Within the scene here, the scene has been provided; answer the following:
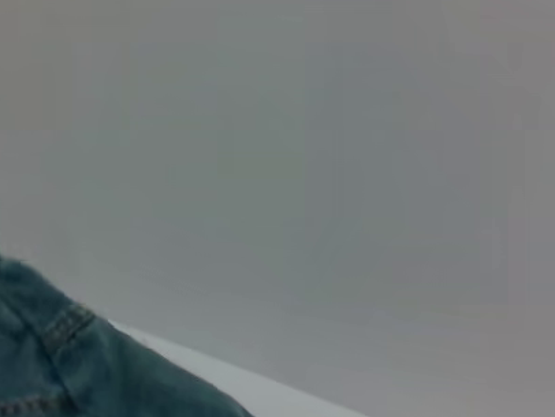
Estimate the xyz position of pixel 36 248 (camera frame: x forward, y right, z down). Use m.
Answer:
(0.559, -0.165, 0.027)

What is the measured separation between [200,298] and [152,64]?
0.470 ft

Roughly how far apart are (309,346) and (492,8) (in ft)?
0.664

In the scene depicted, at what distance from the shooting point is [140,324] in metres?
0.525

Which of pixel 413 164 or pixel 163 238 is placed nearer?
pixel 413 164

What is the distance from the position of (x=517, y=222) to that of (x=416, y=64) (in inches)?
3.52

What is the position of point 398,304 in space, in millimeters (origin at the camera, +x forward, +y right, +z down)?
(433, 62, 49)

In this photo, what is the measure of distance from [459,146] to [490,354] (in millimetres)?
102

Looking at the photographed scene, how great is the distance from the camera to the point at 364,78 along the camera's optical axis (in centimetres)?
42.5

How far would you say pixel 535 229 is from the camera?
39.2 centimetres

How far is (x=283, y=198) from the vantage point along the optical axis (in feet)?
1.503

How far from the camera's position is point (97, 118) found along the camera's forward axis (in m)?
0.516

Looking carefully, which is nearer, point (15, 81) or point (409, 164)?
point (409, 164)

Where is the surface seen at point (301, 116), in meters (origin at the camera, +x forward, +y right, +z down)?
(0.445, 0.013, -0.049)

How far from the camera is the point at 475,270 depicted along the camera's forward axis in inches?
16.14

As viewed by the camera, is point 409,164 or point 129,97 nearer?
point 409,164

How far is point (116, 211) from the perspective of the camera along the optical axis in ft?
1.704

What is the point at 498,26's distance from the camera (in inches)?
15.26

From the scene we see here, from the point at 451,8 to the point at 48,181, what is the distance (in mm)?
288

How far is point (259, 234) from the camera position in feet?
1.539

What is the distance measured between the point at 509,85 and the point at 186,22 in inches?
7.33
